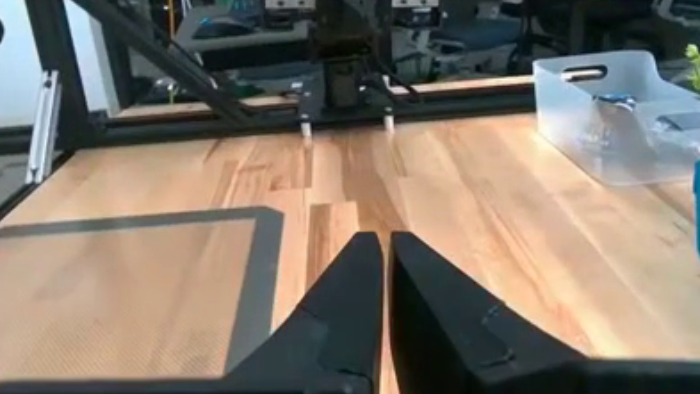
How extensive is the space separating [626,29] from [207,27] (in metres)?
2.77

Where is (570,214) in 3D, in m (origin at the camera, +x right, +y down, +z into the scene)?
(0.181, 0.014, 0.485)

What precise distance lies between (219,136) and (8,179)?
0.25m

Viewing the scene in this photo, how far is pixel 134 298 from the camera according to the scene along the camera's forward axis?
0.41 meters

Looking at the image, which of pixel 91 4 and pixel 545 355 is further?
pixel 91 4

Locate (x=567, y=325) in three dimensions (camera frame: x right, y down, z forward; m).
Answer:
(0.131, 0.077, 0.360)

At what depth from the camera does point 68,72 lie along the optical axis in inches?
28.21

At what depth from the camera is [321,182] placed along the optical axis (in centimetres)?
57.8

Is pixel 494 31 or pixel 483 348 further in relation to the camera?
pixel 494 31

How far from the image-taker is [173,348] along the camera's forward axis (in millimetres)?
358

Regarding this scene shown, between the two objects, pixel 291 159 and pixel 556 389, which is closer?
pixel 556 389

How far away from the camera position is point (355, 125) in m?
0.74

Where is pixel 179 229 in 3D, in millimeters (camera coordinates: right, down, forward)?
(-150, 27, 503)

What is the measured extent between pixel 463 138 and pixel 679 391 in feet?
2.14

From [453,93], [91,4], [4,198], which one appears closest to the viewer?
[4,198]

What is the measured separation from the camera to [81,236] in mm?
504

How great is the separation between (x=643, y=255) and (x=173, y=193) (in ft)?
1.38

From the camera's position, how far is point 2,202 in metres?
0.59

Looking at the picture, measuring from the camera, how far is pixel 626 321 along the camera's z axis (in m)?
0.36

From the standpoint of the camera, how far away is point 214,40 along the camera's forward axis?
3.668 feet

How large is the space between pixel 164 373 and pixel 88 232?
8.80 inches

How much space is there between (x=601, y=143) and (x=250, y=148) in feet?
1.25

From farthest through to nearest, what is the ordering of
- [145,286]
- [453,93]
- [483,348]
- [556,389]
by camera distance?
[453,93] > [145,286] > [483,348] > [556,389]
